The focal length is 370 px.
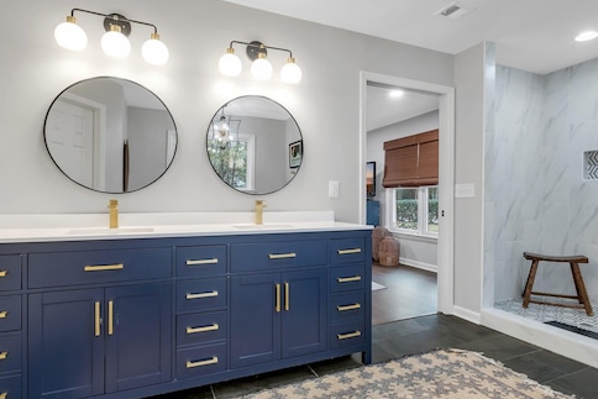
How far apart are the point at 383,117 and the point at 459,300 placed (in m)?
3.43

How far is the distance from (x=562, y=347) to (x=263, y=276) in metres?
2.18

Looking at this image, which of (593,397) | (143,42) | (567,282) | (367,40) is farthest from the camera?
(567,282)

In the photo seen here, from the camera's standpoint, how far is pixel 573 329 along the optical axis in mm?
2801

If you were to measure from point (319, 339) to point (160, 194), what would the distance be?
138 centimetres

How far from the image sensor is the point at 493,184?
321cm

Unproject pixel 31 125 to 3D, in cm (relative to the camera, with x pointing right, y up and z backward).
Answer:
(-152, 42, -218)

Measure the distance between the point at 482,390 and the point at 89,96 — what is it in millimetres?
2869

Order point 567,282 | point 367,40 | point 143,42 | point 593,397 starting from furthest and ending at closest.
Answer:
point 567,282
point 367,40
point 143,42
point 593,397

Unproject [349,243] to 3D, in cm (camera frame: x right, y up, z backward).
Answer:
(33, -29, -238)

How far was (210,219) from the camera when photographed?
8.32 feet

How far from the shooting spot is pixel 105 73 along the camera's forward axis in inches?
91.9

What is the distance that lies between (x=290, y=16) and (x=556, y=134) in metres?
3.11

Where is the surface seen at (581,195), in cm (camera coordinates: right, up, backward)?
(292, 4, -361)

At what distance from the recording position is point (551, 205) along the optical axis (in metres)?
3.81

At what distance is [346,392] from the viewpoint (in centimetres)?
201

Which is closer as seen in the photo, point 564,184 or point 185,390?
point 185,390

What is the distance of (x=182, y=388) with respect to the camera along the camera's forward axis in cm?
196

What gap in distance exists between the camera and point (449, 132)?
3434 mm

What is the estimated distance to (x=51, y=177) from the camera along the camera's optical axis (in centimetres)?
221

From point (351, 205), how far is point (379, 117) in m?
3.36

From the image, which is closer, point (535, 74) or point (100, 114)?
point (100, 114)
